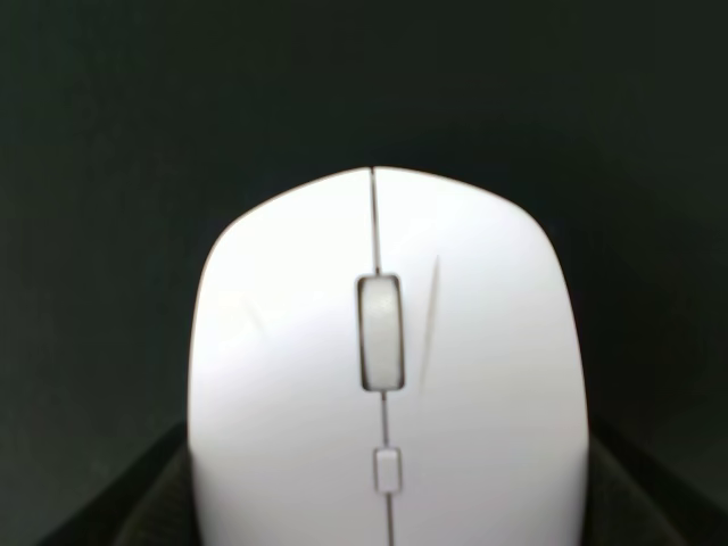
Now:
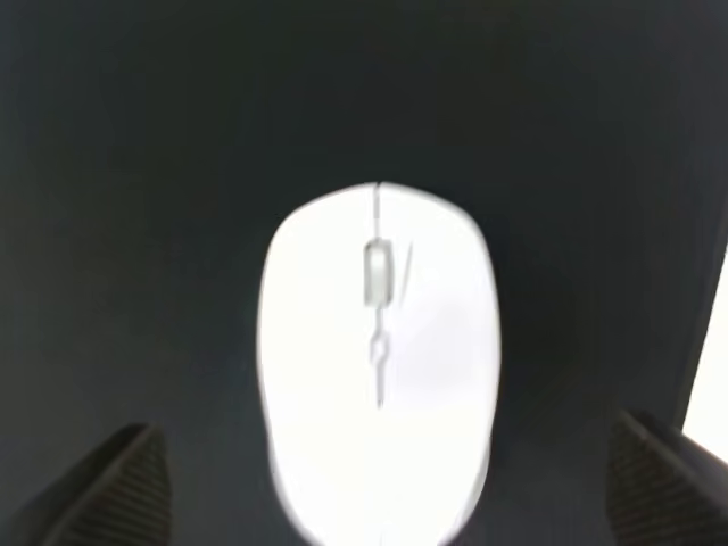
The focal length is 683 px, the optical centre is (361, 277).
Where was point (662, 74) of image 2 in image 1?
out of view
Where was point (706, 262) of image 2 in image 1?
out of view
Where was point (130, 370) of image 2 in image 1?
[85, 452]
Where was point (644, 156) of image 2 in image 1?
out of view
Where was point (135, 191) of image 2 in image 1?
[45, 213]
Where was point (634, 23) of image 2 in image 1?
out of view
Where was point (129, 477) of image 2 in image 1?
on the gripper
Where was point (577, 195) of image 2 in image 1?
[675, 113]
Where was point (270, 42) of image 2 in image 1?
out of view
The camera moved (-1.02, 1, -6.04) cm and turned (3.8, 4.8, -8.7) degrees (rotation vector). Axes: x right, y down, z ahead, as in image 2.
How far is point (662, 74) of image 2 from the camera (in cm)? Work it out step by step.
Match in image 1: out of view, so can't triangulate
Depth by eye ≈ 19.4 cm
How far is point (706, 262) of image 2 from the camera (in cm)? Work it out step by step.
Match in image 1: out of view, so can't triangulate
Depth by eye ≈ 20.0 cm
